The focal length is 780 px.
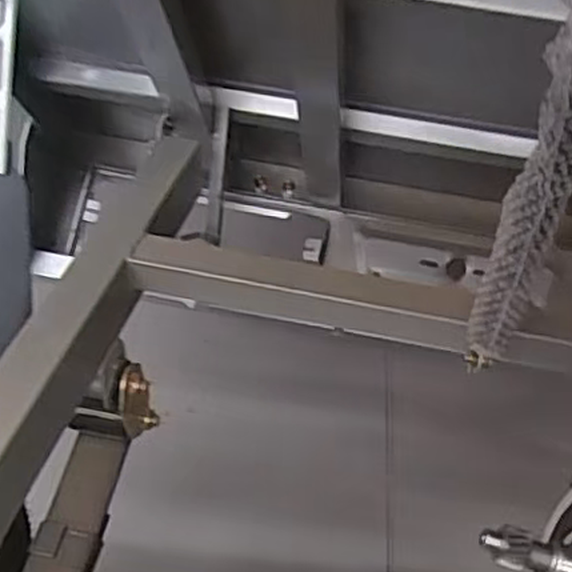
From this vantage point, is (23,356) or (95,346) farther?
(95,346)

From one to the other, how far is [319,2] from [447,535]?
0.790 m

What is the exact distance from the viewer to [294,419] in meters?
1.316

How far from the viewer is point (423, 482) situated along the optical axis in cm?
120.2

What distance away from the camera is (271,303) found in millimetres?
647

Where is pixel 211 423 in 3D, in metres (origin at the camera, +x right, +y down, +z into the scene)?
(-0.124, 0.231, 1.306)

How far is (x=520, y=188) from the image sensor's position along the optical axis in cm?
44.4

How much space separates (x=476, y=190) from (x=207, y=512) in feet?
1.936

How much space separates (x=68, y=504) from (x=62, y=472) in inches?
1.33

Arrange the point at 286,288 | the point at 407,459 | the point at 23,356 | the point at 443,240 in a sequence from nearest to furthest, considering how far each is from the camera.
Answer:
1. the point at 23,356
2. the point at 286,288
3. the point at 443,240
4. the point at 407,459

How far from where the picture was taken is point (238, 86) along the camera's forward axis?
0.864m

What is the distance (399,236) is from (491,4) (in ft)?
1.335

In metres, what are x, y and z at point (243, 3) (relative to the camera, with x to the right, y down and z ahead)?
(-0.036, -0.246, 0.701)

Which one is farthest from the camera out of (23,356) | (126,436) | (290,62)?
(290,62)

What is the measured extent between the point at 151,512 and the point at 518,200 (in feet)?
2.697

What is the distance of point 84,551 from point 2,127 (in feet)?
1.219

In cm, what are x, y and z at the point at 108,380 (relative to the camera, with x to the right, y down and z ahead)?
(-14.6, 7.9, 64.9)

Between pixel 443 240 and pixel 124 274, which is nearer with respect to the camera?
pixel 124 274

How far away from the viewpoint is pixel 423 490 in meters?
1.192

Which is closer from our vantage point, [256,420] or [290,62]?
[290,62]

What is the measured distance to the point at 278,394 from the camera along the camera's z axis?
1391 millimetres

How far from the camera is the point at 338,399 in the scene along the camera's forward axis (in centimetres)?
135.9

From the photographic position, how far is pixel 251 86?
86.0 cm
